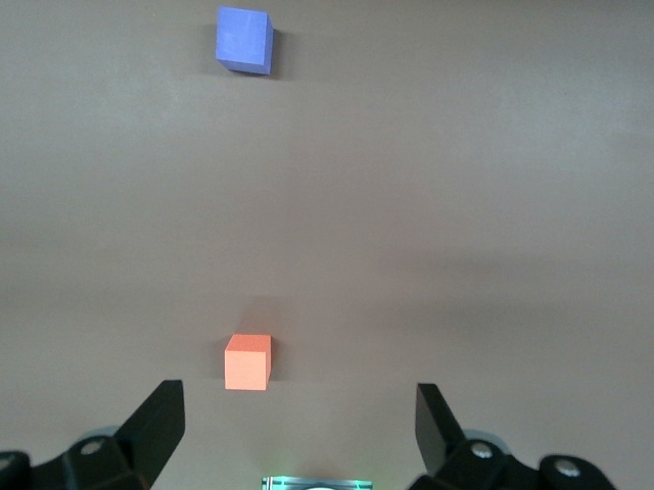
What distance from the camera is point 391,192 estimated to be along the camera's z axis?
58.5 centimetres

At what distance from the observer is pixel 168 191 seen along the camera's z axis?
1.895 feet

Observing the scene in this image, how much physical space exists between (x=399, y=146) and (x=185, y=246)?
35.0 cm

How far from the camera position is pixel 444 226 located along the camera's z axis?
1.962 feet

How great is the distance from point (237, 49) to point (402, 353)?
1.653 ft

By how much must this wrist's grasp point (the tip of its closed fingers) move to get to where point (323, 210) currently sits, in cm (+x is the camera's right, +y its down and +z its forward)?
(0.2, -11.3, 42.5)

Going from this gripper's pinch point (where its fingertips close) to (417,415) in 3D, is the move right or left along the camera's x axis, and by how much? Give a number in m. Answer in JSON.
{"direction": "right", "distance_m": 0.043}

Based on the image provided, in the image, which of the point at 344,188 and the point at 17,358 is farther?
the point at 17,358

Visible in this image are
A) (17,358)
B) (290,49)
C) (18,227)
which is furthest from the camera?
(17,358)

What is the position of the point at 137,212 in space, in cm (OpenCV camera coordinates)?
(-28.5, -5.0, 58.3)

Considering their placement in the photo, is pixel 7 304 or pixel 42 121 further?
pixel 7 304

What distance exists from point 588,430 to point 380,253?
1.614 feet

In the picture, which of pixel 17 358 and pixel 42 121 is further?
pixel 17 358

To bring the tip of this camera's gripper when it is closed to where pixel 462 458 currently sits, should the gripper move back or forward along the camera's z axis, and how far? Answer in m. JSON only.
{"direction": "back", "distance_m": 0.062}

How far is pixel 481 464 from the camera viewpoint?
0.324ft

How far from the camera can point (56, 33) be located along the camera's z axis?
0.53 m

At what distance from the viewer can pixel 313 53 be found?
1.774 ft

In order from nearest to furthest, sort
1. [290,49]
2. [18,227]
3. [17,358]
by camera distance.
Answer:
[290,49]
[18,227]
[17,358]

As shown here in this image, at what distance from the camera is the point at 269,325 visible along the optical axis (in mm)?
628

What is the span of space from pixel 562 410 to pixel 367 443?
1.118 feet

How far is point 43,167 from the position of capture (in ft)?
1.85

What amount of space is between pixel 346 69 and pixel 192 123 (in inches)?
9.02

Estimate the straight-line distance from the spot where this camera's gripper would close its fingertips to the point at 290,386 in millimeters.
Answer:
522

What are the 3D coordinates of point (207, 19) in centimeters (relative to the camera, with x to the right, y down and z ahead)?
(-16.4, -30.6, 52.8)

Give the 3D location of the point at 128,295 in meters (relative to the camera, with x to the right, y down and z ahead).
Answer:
(-0.313, 0.076, 0.612)

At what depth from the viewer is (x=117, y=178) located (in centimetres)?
57.1

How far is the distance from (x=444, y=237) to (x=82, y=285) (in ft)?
1.84
